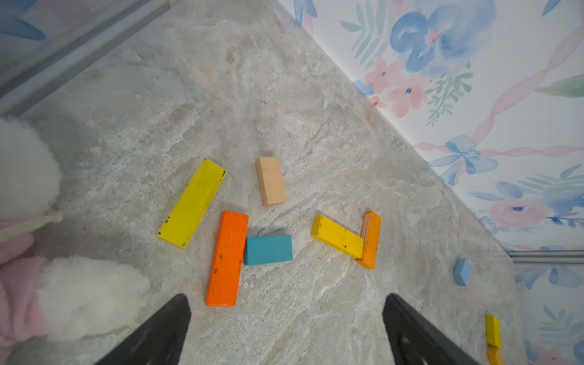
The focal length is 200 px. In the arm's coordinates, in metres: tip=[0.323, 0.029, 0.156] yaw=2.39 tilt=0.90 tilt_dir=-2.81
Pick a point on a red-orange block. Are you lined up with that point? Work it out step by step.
Red-orange block: at (222, 285)
Spot straight below the gripper: (220, 274)
Error right in the picture ≈ 0.004 m
Error up in the picture ≈ -0.010 m
Picture right, in the arm's axes = (cos(yaw), sin(yaw)) = (cos(2.39), sin(2.39)) = (-0.731, 0.683)
Picture up, in the arm's axes = (-sin(yaw), cos(yaw)) = (-0.683, -0.731)
Move = error right × picture right + error up × picture up = 0.004 × (-0.731, 0.683) + (-0.010) × (-0.683, -0.731) = (0.004, 0.010) m
Target = tip + move = (0.323, 0.029) + (0.004, 0.010) = (0.327, 0.039) m
Length of the move = √(0.004² + 0.010²) = 0.011 m
Lined up (within 0.02 m)? 0.011 < 0.02, so yes
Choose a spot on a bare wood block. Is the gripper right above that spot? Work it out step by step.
Bare wood block: at (268, 168)
Spot straight below the gripper: (220, 274)
Error right in the picture ≈ 0.051 m
Error up in the picture ≈ 0.118 m
Picture right, in the arm's axes = (cos(yaw), sin(yaw)) = (cos(2.39), sin(2.39)) = (-0.731, 0.683)
Picture up, in the arm's axes = (-sin(yaw), cos(yaw)) = (-0.683, -0.731)
Move = error right × picture right + error up × picture up = 0.051 × (-0.731, 0.683) + 0.118 × (-0.683, -0.731) = (-0.118, -0.051) m
Target = tip + move = (0.323, 0.029) + (-0.118, -0.051) = (0.205, -0.022) m
Length of the move = √((-0.118)² + (-0.051)²) = 0.129 m
Lined up (within 0.02 m)? 0.129 ≥ 0.02, so no
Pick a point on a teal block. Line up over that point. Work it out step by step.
Teal block: at (266, 250)
Spot straight below the gripper: (220, 274)
Error right in the picture ≈ 0.052 m
Error up in the picture ≈ 0.022 m
Picture right, in the arm's axes = (cos(yaw), sin(yaw)) = (cos(2.39), sin(2.39)) = (-0.731, 0.683)
Picture up, in the arm's axes = (-sin(yaw), cos(yaw)) = (-0.683, -0.731)
Move = error right × picture right + error up × picture up = 0.052 × (-0.731, 0.683) + 0.022 × (-0.683, -0.731) = (-0.053, 0.019) m
Target = tip + move = (0.323, 0.029) + (-0.053, 0.019) = (0.270, 0.048) m
Length of the move = √((-0.053)² + 0.019²) = 0.056 m
Lined up before moving (within 0.02 m)? 0.056 ≥ 0.02, so no
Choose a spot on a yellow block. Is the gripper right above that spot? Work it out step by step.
Yellow block: at (179, 226)
Spot straight below the gripper: (220, 274)
Error right in the picture ≈ -0.042 m
Error up in the picture ≈ 0.044 m
Picture right, in the arm's axes = (cos(yaw), sin(yaw)) = (cos(2.39), sin(2.39)) = (-0.731, 0.683)
Picture up, in the arm's axes = (-sin(yaw), cos(yaw)) = (-0.683, -0.731)
Move = error right × picture right + error up × picture up = -0.042 × (-0.731, 0.683) + 0.044 × (-0.683, -0.731) = (0.001, -0.061) m
Target = tip + move = (0.323, 0.029) + (0.001, -0.061) = (0.324, -0.032) m
Length of the move = √(0.001² + (-0.061)²) = 0.061 m
Lined up (within 0.02 m)? 0.061 ≥ 0.02, so no
